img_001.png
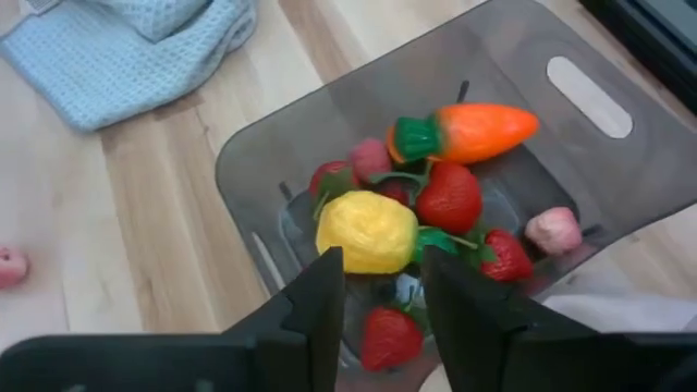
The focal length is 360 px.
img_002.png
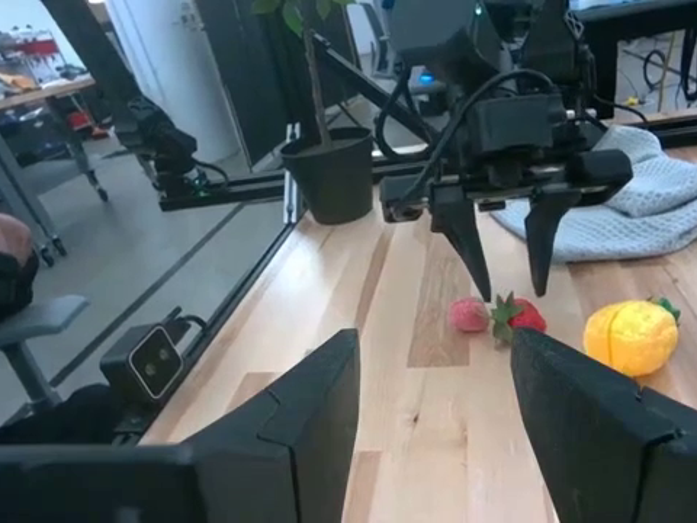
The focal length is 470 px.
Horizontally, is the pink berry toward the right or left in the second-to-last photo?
right
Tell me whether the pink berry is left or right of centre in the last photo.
right
